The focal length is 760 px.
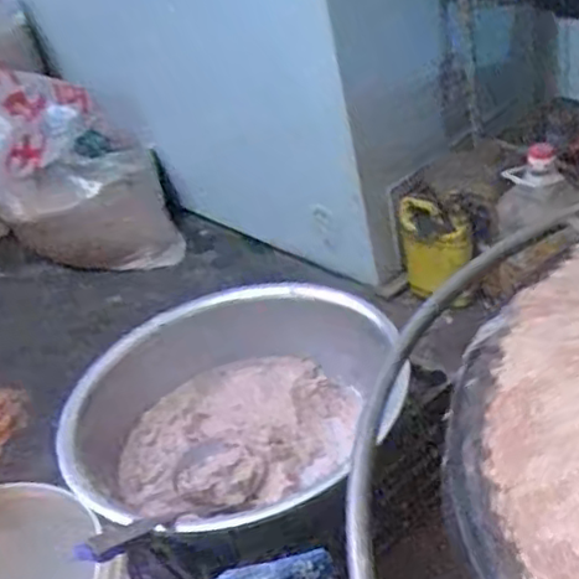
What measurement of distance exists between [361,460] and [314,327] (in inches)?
19.99

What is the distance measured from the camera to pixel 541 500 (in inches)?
19.83

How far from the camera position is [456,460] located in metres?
0.544

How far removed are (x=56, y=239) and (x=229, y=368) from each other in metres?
1.224

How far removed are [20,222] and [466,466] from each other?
1860 mm

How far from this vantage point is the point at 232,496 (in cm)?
90.0

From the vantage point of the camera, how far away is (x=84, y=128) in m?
2.050

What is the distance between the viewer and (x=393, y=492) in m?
0.557

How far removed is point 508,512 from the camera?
50.2 centimetres

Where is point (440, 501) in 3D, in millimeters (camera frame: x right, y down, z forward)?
(109, 154, 529)

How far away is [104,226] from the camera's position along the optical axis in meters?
2.137

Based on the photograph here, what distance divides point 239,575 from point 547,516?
25.9cm

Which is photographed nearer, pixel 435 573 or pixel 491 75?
pixel 435 573

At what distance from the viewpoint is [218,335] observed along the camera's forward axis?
1.126 m

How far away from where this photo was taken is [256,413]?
3.375ft

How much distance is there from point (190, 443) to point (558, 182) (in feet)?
2.528

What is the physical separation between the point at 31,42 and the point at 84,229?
1.631 feet

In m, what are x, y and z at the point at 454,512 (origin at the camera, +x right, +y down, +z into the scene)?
(0.117, 0.159, 0.515)

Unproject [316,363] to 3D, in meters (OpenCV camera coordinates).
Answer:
(0.041, 0.108, 1.082)
